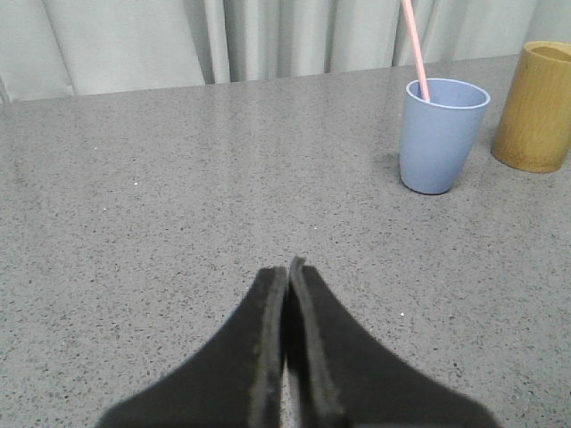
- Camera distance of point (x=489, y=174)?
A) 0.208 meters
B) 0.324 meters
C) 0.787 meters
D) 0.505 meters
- D)
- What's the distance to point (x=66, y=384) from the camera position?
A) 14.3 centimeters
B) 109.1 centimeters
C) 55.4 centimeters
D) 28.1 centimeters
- D)
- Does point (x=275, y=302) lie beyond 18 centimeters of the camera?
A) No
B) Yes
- A)
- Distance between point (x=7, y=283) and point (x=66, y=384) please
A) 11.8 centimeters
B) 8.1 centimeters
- A)
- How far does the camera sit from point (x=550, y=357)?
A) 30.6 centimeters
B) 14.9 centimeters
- A)
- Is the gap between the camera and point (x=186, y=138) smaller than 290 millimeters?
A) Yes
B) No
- B)
